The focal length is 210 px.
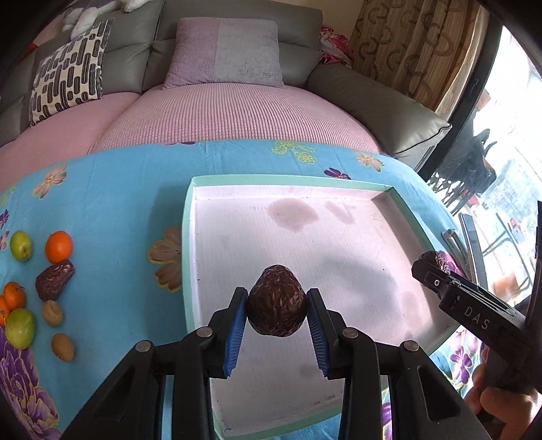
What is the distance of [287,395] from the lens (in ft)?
0.409

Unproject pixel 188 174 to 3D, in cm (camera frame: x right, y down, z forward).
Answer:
(-11.0, -8.2, 24.1)

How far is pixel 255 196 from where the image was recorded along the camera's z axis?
0.766ft

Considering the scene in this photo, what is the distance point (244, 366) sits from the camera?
0.435 feet

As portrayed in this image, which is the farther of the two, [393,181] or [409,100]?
[409,100]

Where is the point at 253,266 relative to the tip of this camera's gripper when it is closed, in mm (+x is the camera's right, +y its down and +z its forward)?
(-18, -10, 54)

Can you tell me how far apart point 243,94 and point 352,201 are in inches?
16.42

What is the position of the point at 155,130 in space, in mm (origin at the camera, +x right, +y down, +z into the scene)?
(-224, -204, 305)

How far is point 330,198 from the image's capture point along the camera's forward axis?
26.9 centimetres

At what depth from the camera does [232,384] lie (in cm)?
12.2

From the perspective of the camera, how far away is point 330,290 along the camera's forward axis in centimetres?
18.6

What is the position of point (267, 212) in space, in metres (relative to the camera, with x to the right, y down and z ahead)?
(-0.007, -0.028, 0.227)

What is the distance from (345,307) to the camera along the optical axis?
17.9cm

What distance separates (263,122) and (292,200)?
0.761 feet

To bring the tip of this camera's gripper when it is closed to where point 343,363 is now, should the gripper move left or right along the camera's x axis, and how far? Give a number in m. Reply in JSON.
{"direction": "right", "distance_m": 0.025}

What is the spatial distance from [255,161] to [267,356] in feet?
0.806

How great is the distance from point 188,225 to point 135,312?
0.289 ft

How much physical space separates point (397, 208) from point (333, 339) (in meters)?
0.277

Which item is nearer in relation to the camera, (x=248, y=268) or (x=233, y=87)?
(x=248, y=268)

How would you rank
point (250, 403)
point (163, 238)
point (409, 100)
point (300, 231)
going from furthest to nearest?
point (409, 100), point (300, 231), point (163, 238), point (250, 403)

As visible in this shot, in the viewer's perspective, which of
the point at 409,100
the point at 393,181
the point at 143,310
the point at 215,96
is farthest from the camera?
the point at 409,100

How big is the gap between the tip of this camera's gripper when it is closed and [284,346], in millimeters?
54

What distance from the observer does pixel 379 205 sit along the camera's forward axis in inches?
11.47

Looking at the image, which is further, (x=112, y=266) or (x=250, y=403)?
(x=112, y=266)

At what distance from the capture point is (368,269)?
8.33 inches

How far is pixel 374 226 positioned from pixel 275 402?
23.6 cm

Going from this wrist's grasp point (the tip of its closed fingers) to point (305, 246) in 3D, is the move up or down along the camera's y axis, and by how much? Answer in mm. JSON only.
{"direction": "up", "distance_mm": 27}
